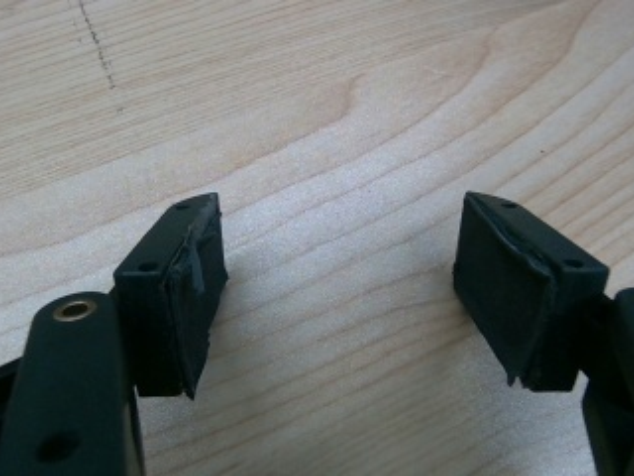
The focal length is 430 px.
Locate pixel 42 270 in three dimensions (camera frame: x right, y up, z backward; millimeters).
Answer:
(-68, -8, -106)

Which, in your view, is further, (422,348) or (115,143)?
(115,143)

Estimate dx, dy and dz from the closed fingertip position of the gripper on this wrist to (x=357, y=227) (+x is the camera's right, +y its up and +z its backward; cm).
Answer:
(0.7, -0.2, -0.6)

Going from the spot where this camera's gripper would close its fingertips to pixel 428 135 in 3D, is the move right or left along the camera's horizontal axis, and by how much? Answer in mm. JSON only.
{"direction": "right", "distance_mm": 29}

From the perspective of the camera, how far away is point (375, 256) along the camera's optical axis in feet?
0.359

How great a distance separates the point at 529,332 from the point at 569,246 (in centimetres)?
1.6

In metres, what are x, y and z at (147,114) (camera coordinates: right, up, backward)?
(-0.051, 0.037, -0.128)

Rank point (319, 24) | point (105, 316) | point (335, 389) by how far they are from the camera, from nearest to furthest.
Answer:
point (105, 316)
point (335, 389)
point (319, 24)

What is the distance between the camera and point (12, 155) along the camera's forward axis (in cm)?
12.1

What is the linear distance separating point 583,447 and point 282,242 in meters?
0.081

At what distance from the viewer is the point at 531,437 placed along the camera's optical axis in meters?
0.092

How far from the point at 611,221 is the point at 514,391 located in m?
0.056

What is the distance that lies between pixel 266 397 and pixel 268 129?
2.93 inches

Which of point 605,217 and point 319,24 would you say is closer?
point 605,217

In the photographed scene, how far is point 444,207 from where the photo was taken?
0.116 meters

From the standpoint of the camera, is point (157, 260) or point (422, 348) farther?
point (422, 348)

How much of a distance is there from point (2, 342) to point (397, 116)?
119mm

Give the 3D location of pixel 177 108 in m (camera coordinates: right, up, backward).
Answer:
(-0.042, 0.039, -0.130)

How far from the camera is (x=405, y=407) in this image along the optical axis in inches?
3.70

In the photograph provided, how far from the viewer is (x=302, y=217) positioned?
0.114 metres

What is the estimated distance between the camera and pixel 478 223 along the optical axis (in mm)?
89

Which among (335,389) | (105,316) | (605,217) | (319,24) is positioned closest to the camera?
(105,316)

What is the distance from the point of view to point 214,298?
0.089 metres

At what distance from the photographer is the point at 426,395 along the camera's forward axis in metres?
0.095

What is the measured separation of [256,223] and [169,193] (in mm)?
26

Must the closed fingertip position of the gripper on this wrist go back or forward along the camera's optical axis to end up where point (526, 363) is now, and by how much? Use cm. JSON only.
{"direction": "back", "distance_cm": 3.2}

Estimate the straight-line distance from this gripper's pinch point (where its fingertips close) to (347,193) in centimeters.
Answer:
1.3
